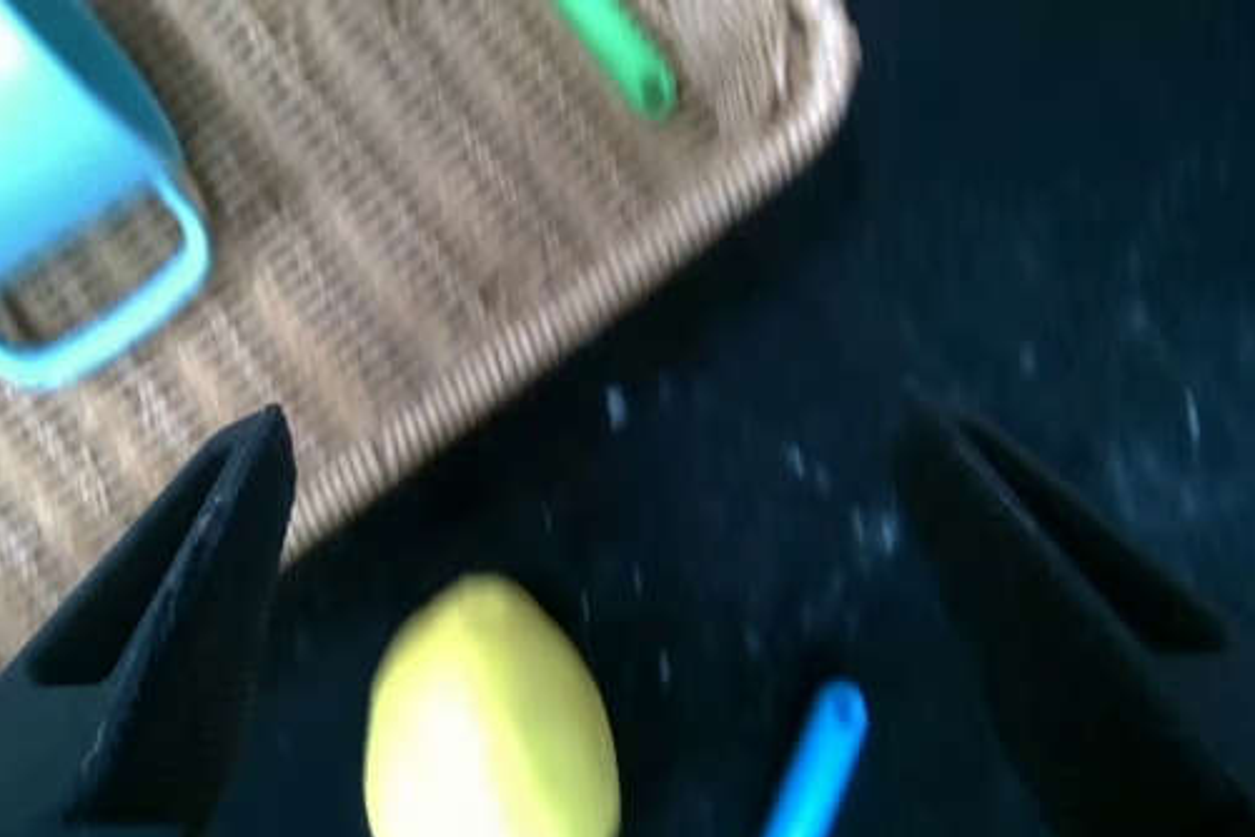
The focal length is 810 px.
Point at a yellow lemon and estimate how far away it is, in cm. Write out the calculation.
Position in the image: (492, 753)
Opposite edges: (368, 735), (608, 729)
Size in pixels = √((608 - 368)² + (735 - 729)²) = 240 px
Actual size ≈ 6.0 cm
Distance from the camera = focal length × actual size / size in pixels = 810 × 6.0 / 240 = 20.2 cm
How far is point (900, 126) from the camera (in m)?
0.242
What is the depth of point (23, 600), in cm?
23.3
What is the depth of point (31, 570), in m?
0.233
